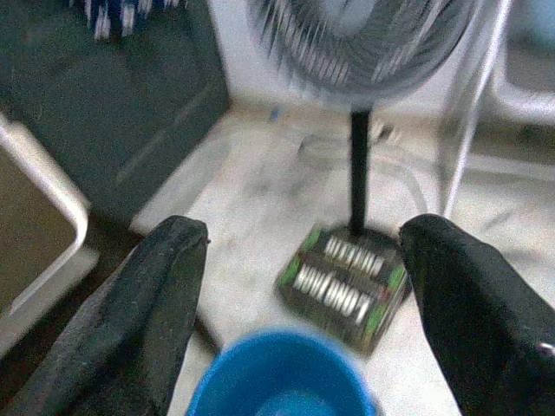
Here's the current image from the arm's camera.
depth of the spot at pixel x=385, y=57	41.6 cm.
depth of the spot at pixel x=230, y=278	93.0 cm.
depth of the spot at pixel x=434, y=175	105.0 cm.
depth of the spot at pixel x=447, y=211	90.6 cm.
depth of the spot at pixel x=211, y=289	91.5 cm.
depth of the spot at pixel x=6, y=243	34.3 cm.
